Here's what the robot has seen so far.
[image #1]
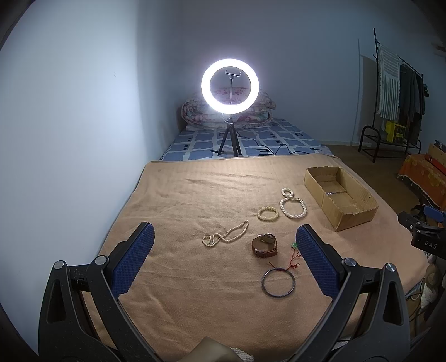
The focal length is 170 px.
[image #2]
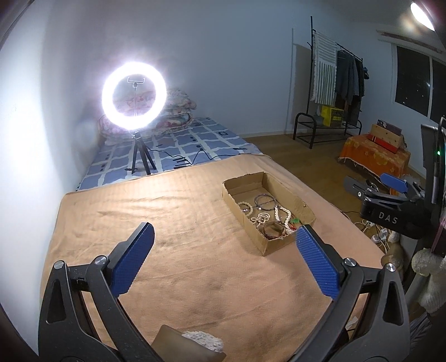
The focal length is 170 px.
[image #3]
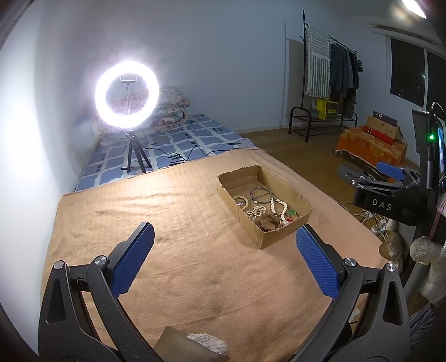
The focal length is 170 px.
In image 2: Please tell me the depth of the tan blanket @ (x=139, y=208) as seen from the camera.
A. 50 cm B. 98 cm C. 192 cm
A.
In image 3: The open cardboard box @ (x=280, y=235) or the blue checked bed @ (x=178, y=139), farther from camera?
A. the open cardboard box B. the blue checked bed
B.
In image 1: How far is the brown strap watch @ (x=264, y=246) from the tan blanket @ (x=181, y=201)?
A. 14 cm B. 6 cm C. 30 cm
C.
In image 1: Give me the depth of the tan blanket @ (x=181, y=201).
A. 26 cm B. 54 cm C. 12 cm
B.
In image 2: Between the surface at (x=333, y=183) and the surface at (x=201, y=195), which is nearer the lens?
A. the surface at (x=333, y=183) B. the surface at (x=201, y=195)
B.
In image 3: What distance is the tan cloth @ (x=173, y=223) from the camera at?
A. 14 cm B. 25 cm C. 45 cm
C.
